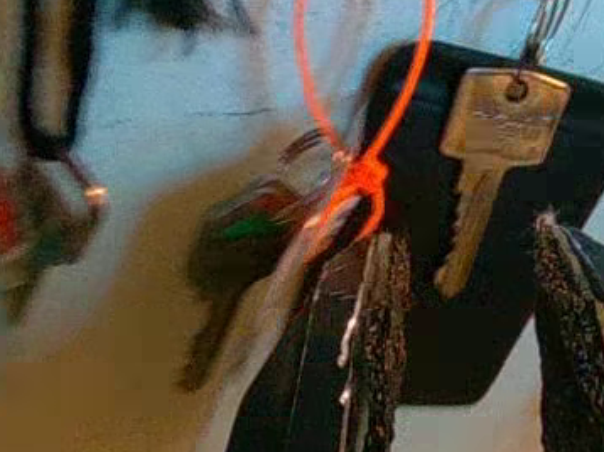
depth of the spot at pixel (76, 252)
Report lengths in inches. 4.7 in
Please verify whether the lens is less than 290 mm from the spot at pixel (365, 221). yes
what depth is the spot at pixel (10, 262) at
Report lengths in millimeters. 107 mm
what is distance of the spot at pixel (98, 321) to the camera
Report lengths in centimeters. 14.2 cm
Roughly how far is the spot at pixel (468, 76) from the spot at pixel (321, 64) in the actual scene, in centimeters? 2.8 cm
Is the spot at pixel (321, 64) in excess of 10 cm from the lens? yes
